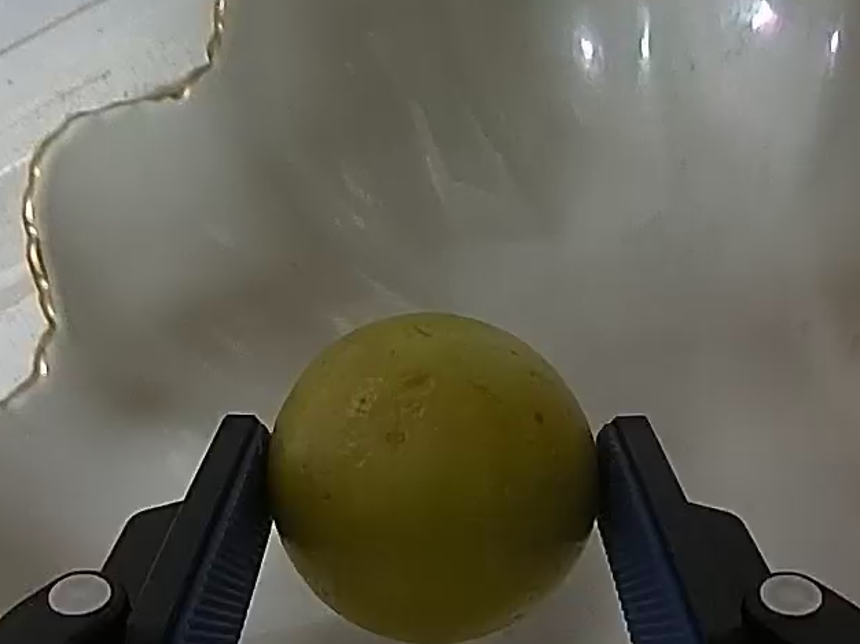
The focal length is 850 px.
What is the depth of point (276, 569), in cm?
15.9
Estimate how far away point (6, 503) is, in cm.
12.1
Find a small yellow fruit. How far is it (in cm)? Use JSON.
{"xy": [430, 462], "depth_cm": 9.6}
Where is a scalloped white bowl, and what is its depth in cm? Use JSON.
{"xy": [720, 127], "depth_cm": 20.2}
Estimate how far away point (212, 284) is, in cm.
16.5
